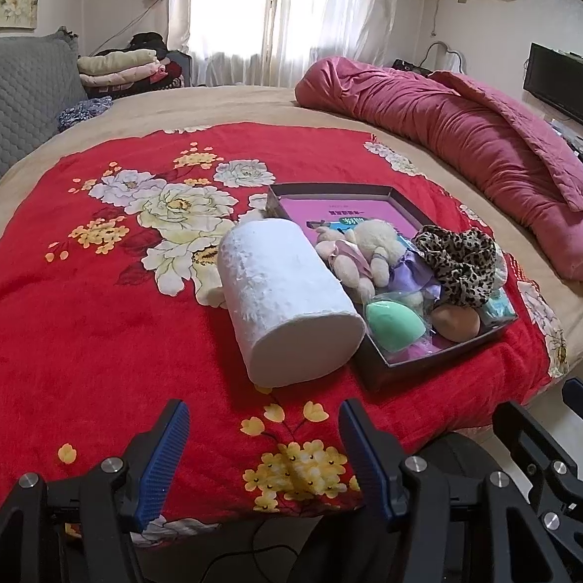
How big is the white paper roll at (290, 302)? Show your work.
Actual span ≈ 14.5 cm
Endpoints: (264, 220), (315, 378)
Apparent span = √((315 - 264)² + (378 - 220)²) = 166 px
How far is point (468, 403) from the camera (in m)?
0.235
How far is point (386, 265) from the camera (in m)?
0.269
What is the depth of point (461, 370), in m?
0.253
